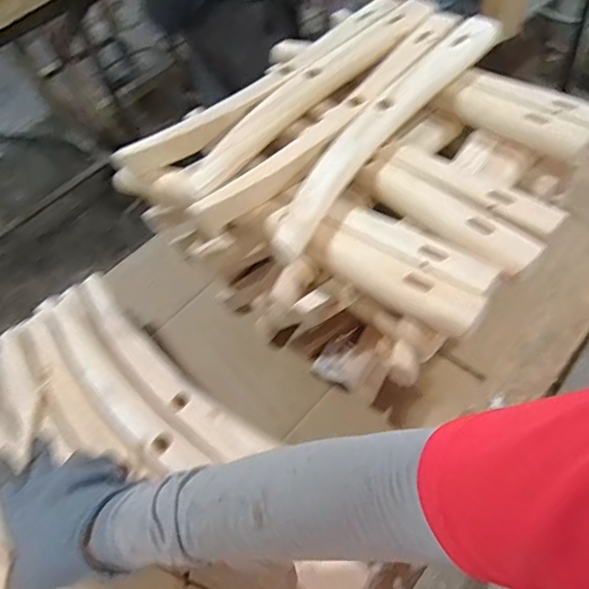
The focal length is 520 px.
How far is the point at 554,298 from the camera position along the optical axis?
0.678 metres

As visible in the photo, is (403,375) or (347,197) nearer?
(403,375)

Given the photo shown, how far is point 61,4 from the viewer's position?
1.631 m

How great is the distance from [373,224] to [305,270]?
0.088 meters

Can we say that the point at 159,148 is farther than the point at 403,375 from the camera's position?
Yes

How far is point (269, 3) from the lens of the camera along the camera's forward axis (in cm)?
131.2

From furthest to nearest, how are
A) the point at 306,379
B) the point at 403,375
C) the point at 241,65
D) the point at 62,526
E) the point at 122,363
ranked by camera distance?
the point at 241,65, the point at 306,379, the point at 122,363, the point at 403,375, the point at 62,526

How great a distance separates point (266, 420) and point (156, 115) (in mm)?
2215

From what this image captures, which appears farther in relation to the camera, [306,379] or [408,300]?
[306,379]

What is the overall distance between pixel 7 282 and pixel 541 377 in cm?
192.9

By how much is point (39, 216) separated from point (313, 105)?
1837 mm

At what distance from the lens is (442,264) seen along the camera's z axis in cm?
48.8

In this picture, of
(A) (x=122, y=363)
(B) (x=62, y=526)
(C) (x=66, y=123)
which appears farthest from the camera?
(C) (x=66, y=123)

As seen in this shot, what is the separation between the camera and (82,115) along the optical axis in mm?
2315

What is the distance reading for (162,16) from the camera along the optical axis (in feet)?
4.534

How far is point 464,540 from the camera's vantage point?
0.224 meters

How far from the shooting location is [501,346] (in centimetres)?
64.0

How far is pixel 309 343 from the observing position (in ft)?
2.261

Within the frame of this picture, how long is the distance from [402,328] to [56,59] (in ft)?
6.947

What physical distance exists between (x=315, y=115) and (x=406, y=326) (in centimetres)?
32.3

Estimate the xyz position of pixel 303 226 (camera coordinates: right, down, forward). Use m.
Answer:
(0.009, -0.065, 0.506)

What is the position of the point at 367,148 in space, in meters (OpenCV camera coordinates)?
(0.085, -0.167, 0.598)

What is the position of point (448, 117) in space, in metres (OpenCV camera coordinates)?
(0.204, -0.232, 0.676)
